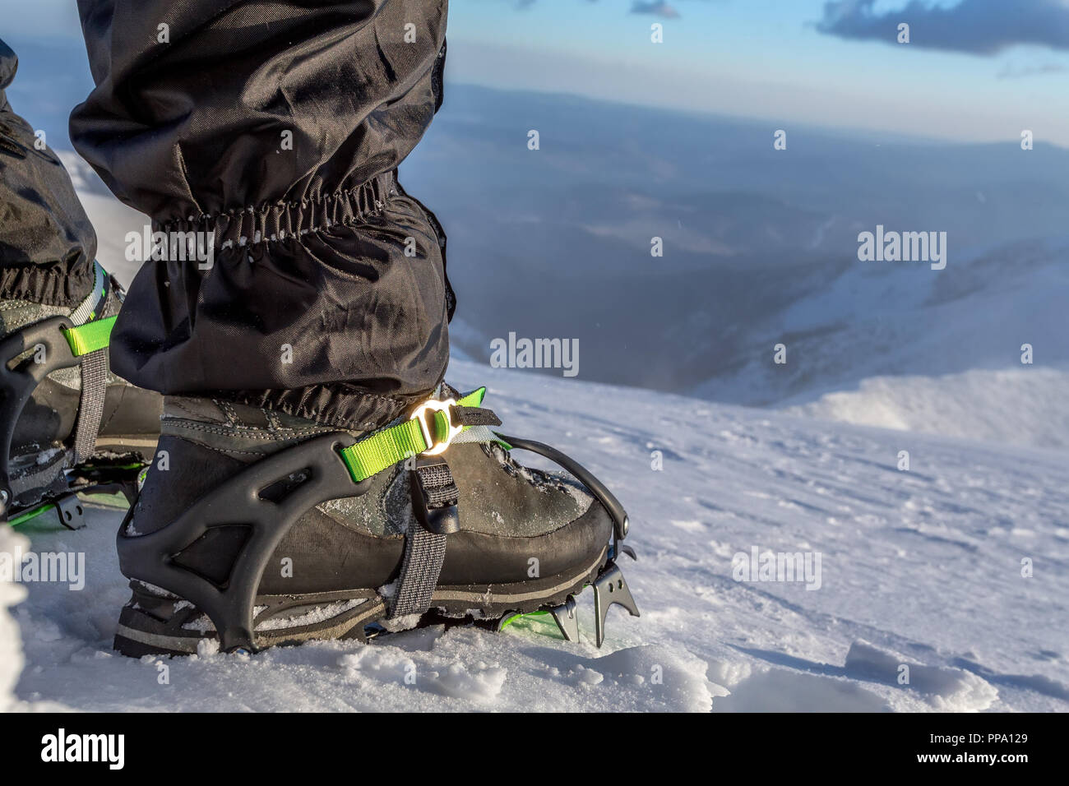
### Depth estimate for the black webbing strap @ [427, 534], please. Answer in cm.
76.0cm

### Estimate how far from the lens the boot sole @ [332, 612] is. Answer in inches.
29.8in

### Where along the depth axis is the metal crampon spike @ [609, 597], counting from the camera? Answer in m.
0.865m

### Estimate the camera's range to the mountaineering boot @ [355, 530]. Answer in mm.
751mm

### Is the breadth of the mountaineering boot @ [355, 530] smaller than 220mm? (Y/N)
Y

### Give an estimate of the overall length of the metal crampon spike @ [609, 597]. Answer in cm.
5.8cm

